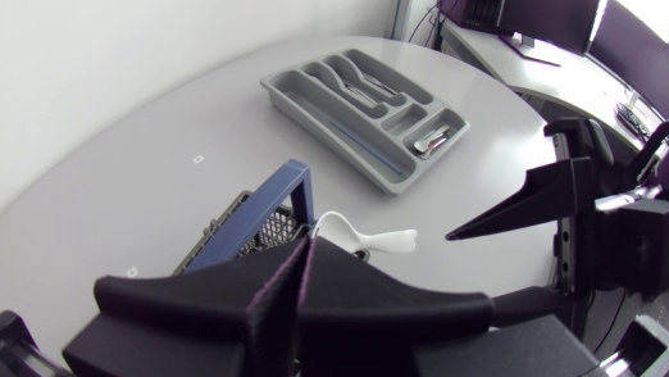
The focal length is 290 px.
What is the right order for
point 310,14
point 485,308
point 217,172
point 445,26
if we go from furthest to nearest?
point 445,26 > point 310,14 > point 217,172 > point 485,308

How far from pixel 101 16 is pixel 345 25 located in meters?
0.889

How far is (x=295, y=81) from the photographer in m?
0.595

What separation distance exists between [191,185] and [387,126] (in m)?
0.369

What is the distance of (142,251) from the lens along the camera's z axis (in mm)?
358

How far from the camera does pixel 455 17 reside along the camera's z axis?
42.88 inches

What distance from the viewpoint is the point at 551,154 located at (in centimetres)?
58.7

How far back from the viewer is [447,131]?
1.915ft

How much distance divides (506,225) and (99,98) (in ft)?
2.390

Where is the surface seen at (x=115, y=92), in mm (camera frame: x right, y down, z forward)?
(-496, -207, 496)

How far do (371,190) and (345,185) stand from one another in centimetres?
4.3

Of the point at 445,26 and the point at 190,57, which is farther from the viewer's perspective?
the point at 445,26

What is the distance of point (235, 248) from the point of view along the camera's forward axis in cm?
15.8

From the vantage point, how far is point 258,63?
0.707 metres

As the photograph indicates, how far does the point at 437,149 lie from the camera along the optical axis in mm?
540

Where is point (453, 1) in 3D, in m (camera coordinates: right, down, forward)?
(0.559, -0.847, 1.059)

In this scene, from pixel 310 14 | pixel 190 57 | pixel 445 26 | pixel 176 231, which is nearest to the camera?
pixel 176 231

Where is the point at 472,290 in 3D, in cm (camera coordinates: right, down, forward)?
(19.9, 15.0, 37.0)

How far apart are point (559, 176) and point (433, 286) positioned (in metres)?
0.287

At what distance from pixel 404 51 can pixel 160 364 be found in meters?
0.949

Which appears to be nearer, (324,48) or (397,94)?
(397,94)

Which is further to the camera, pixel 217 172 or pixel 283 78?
pixel 283 78

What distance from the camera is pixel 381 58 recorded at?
0.780 metres
